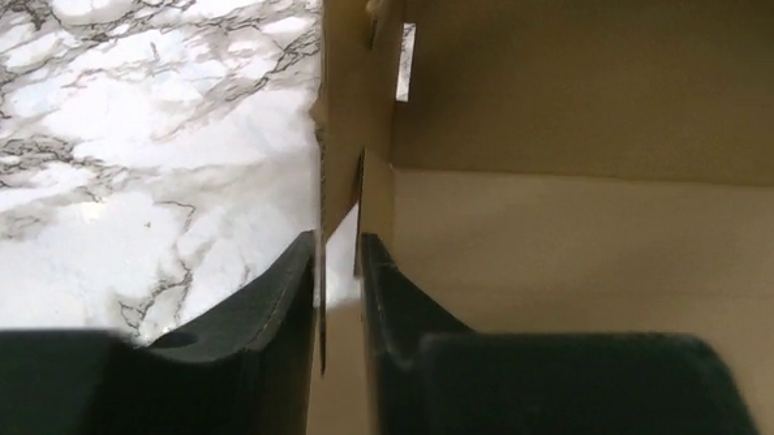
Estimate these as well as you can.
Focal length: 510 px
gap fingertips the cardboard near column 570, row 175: 11.2 cm
